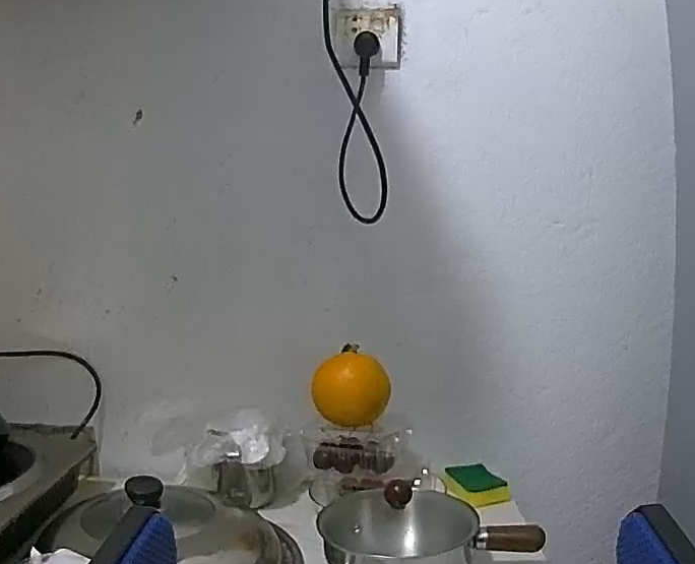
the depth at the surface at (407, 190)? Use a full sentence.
Along the camera's viewing axis, the surface at (407, 190) is 85.7 centimetres out.
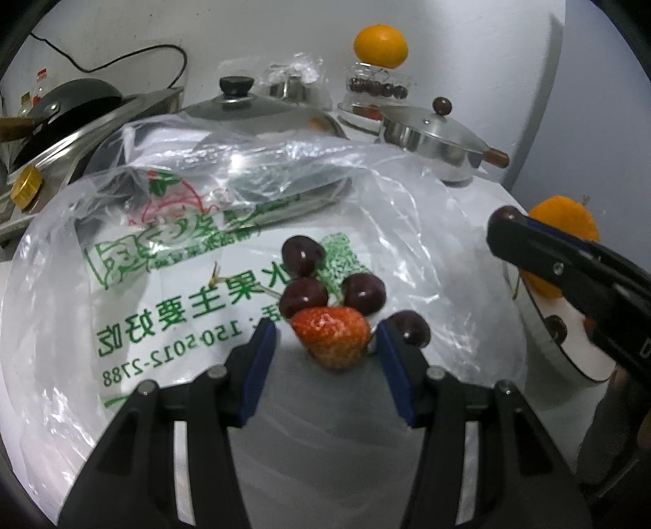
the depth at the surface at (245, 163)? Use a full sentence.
Along the camera's viewing axis, the surface at (245, 163) is 15.0 centimetres out.
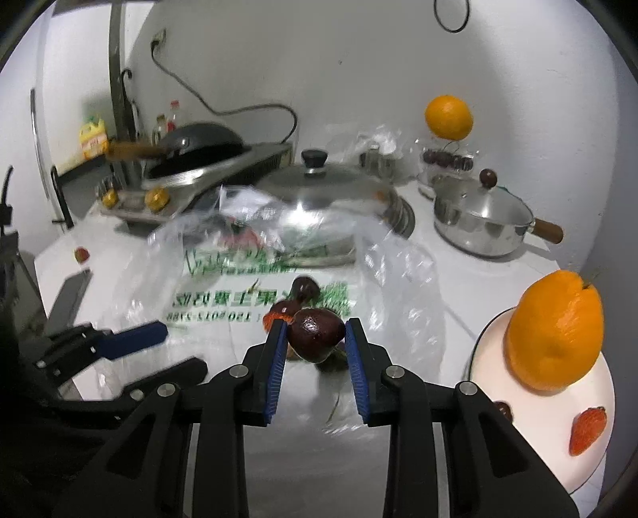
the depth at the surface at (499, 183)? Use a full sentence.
Along the camera's viewing axis, the surface at (499, 183) is 46.5 centimetres out.
